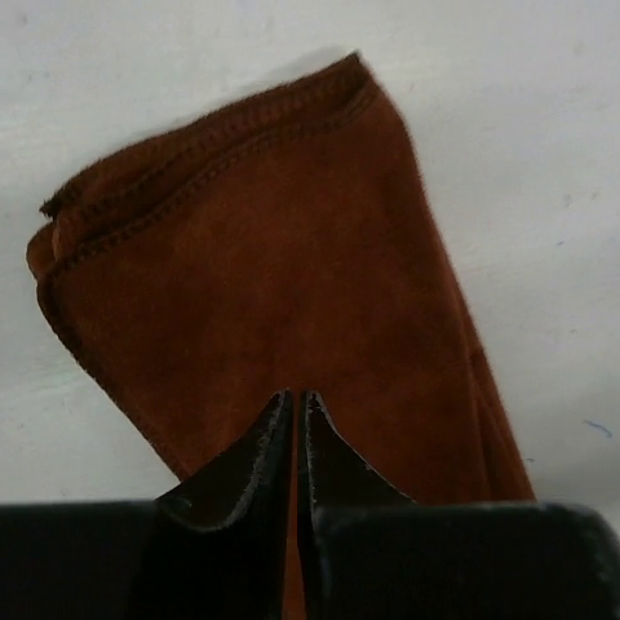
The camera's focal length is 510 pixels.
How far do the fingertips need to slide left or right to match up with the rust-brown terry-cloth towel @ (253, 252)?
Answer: left by 2.0 centimeters
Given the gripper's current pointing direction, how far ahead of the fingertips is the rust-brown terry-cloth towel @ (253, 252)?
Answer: 7.3 centimeters
